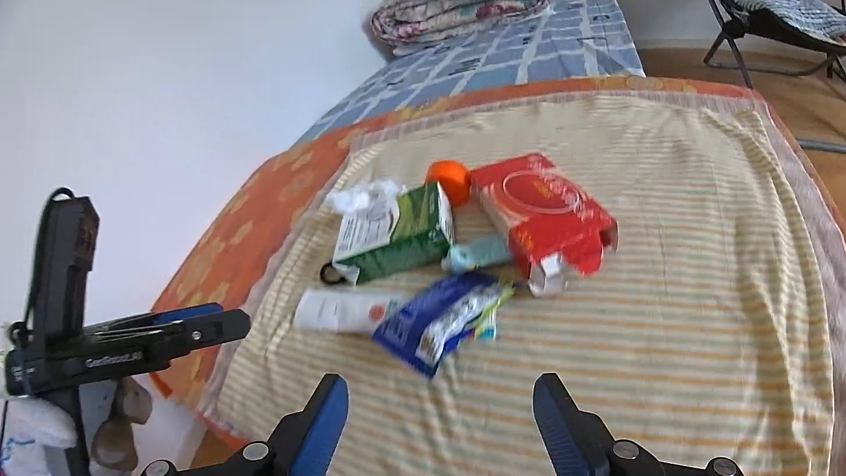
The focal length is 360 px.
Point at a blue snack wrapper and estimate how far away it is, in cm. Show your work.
Pixel: (456, 307)
Edge pixels: (395, 355), (504, 282)
Size in pixels = √((504 − 395)² + (355 − 282)²) = 131 px
Actual size ≈ 9.6 cm
Distance = focal length × actual size ÷ size in pixels = 360 × 9.6 ÷ 131 = 26.4 cm
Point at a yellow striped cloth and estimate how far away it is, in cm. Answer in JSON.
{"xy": [697, 342], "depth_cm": 18.6}
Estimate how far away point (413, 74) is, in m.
0.975
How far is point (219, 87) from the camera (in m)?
0.773
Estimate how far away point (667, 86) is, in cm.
40.3
